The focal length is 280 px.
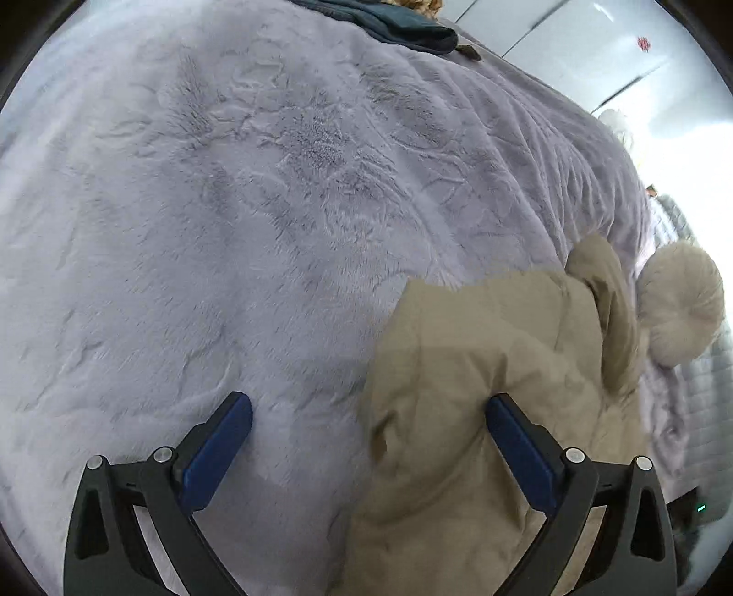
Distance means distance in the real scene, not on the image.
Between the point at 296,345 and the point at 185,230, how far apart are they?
52mm

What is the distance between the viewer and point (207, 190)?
2.98 inches

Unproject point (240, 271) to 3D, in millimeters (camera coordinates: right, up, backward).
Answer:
(-40, 13, -82)

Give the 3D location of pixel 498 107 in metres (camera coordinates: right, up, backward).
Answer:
(0.106, 0.169, -0.168)

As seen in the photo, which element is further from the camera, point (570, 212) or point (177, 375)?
point (570, 212)

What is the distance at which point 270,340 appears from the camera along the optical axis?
85 millimetres

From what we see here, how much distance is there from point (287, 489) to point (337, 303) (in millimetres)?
67

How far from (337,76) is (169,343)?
0.139 metres

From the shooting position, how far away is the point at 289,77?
0.089 meters

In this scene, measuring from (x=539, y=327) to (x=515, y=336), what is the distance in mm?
32

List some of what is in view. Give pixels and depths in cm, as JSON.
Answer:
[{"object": "lilac bed cover", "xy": [229, 229], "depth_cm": 8.0}]

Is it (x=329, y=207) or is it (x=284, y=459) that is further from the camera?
(x=329, y=207)

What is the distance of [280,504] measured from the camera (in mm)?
75

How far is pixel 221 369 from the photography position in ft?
0.248

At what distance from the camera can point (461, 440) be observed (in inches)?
3.64

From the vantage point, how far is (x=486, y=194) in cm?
15.1

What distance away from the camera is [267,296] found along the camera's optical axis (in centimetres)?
8.7

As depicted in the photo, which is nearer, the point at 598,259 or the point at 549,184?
the point at 598,259
